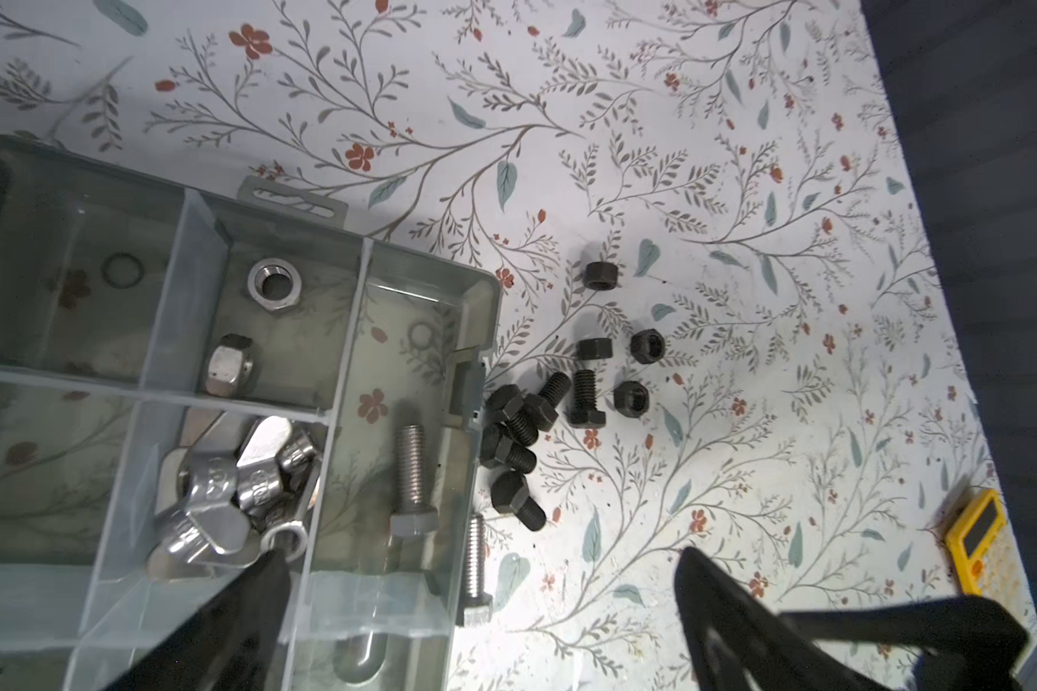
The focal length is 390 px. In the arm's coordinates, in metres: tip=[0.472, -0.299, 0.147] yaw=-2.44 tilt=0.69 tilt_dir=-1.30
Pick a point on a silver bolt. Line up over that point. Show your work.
Silver bolt: at (417, 517)
Where the gripper would land: (405, 489)
Gap right in the picture ≈ 0.004 m
Gap up in the picture ≈ -0.010 m
Picture right, in the arm's axes = (cos(yaw), sin(yaw)) = (cos(-2.44), sin(-2.44)) = (-0.764, -0.645)
Picture up, in the arm's axes = (-sin(yaw), cos(yaw)) = (0.645, -0.764)
Move = gap right · picture right + gap up · picture up = 0.004 · (-0.764, -0.645) + (-0.010) · (0.645, -0.764) = (-0.010, 0.005) m
Goal = tip + move = (0.472, -0.299) + (-0.010, 0.005) = (0.462, -0.294) m
Distance to move = √((-0.010)² + 0.005²) = 0.011 m
Lined up to begin with (within 0.02 m)? 0.011 < 0.02, so yes
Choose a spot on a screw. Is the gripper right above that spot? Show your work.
Screw: at (475, 607)
Where the gripper would land: (405, 489)
Gap right in the picture ≈ 0.038 m
Gap up in the picture ≈ -0.058 m
Picture right, in the arm's axes = (cos(yaw), sin(yaw)) = (cos(-2.44), sin(-2.44)) = (-0.764, -0.645)
Picture up, in the arm's axes = (-sin(yaw), cos(yaw)) = (0.645, -0.764)
Move = gap right · picture right + gap up · picture up = 0.038 · (-0.764, -0.645) + (-0.058) · (0.645, -0.764) = (-0.066, 0.020) m
Goal = tip + move = (0.472, -0.299) + (-0.066, 0.020) = (0.406, -0.279) m
Distance to move = √((-0.066)² + 0.020²) = 0.069 m
Lined up (within 0.02 m)? 0.069 ≥ 0.02, so no
